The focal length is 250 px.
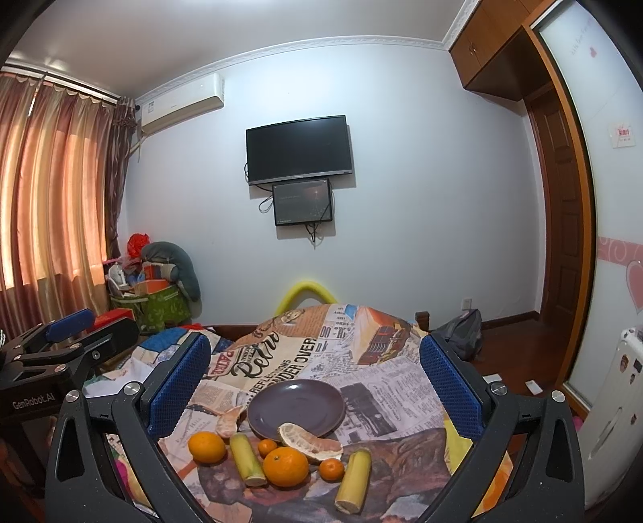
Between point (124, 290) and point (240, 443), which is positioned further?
point (124, 290)

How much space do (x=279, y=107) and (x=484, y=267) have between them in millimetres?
2017

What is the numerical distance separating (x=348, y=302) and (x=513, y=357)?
1.341 metres

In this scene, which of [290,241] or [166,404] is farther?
[290,241]

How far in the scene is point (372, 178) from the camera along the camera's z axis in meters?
1.625

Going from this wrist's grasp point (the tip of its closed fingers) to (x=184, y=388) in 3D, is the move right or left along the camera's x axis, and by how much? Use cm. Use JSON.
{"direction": "left", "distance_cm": 5.2}

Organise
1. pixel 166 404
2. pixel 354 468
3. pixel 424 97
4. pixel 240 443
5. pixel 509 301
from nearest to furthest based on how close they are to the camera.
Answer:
pixel 166 404 → pixel 354 468 → pixel 240 443 → pixel 424 97 → pixel 509 301

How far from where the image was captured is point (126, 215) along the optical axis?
1858 mm

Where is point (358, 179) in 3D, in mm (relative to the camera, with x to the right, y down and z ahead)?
(309, -606, 1637)

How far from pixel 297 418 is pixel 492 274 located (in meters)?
1.940

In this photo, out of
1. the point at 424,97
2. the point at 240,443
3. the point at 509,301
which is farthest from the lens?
the point at 509,301

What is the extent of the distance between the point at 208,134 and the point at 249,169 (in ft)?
1.804

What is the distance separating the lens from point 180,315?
1.721 meters

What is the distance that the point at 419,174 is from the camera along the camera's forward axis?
1.583m

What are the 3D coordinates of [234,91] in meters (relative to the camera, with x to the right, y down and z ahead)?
(-0.649, -1.442, 1.593)

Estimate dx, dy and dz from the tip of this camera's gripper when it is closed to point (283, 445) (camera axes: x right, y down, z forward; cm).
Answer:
(-5.3, 26.3, 20.8)

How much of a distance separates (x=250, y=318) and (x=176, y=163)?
144.6cm

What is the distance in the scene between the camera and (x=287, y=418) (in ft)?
1.395

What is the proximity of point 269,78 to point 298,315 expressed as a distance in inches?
72.05

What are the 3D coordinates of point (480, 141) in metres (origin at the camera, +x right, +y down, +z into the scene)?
(1.330, -1.007, 1.470)

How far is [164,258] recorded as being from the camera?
1.684 meters

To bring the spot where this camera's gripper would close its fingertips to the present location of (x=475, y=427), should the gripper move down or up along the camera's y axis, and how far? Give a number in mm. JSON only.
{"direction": "down", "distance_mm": 17}

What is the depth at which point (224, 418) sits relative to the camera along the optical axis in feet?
1.265

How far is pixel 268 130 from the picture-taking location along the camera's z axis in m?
1.571

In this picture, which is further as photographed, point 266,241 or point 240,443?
point 266,241

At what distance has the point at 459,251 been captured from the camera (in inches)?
64.85

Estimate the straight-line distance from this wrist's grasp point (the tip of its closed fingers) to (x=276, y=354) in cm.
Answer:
66.7
